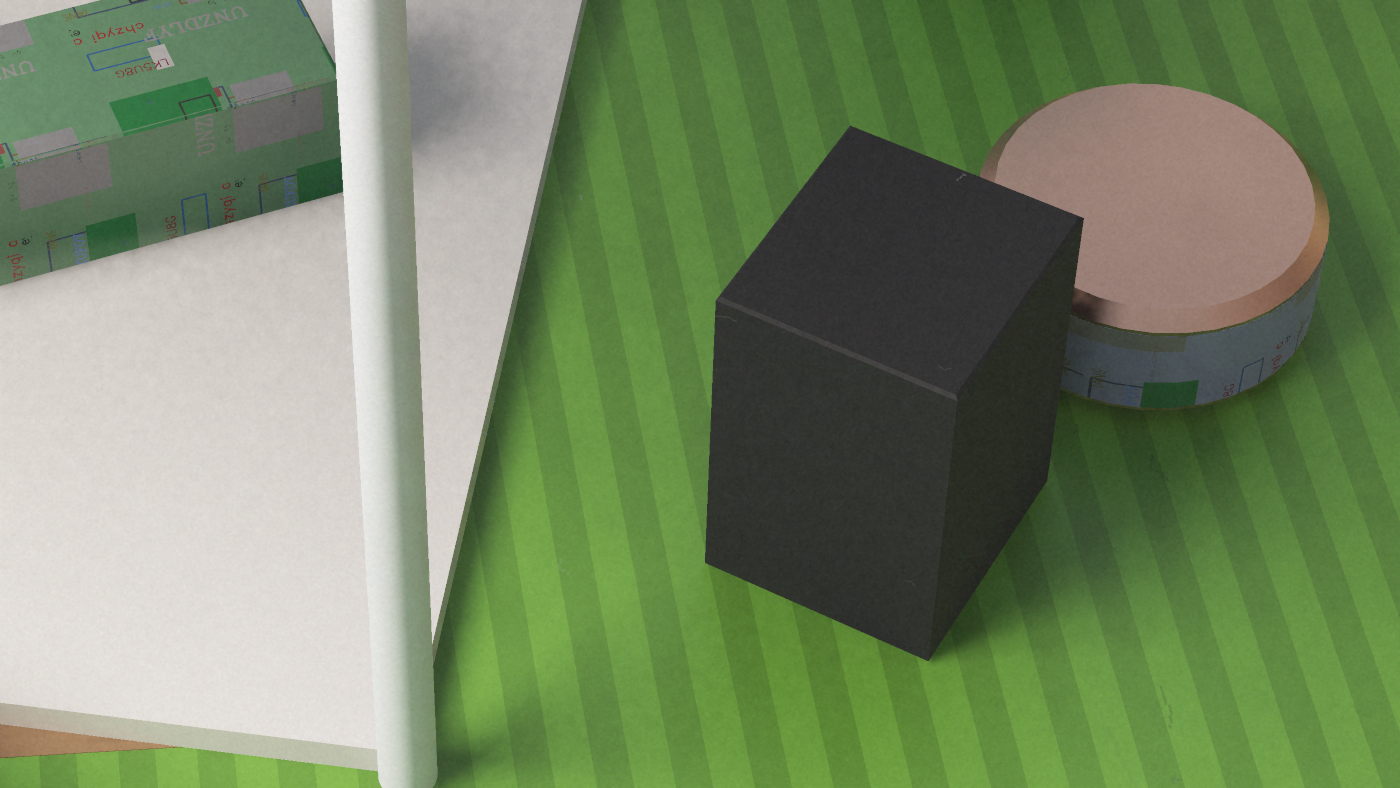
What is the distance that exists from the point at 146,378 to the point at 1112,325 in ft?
0.750

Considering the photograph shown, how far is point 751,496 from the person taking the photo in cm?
87.1

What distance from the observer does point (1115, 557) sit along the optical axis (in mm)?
902

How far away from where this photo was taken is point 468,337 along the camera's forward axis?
93.2 centimetres

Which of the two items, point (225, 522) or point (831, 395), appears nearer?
point (831, 395)

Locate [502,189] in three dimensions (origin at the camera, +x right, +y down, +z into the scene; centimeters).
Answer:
(-4.9, -5.1, 96.6)

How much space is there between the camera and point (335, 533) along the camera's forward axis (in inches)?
35.03

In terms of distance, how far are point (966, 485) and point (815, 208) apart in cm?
6.9

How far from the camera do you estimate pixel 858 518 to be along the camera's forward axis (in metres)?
0.857

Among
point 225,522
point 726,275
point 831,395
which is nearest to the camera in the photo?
point 831,395

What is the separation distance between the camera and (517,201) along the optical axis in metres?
0.964

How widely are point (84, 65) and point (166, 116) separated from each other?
0.027 meters

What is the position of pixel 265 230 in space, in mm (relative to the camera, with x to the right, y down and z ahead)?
(-107, -40, 955)

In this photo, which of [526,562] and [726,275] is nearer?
[526,562]

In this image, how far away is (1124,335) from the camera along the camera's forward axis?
2.984 feet

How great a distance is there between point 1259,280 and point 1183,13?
0.137 metres

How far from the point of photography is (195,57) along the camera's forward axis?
3.077 feet
